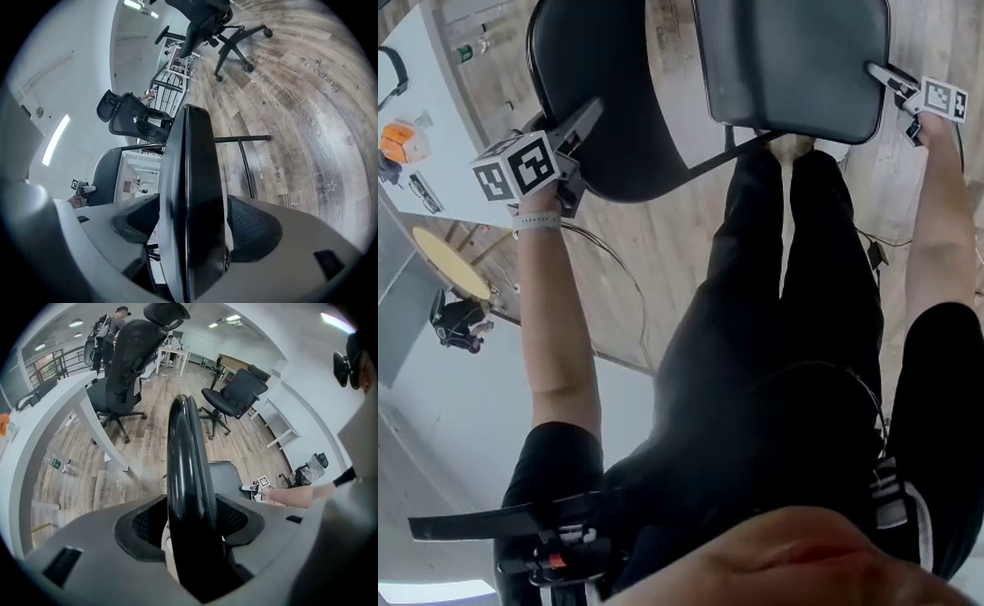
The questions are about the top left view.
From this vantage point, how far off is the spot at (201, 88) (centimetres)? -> 121.0 centimetres
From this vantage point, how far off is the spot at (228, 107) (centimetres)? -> 62.1 centimetres
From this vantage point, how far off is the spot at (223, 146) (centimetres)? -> 62.6 centimetres
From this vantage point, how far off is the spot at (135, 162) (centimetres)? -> 74.8 centimetres
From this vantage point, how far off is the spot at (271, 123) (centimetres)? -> 32.2 centimetres
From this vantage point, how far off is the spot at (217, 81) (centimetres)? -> 76.4 centimetres
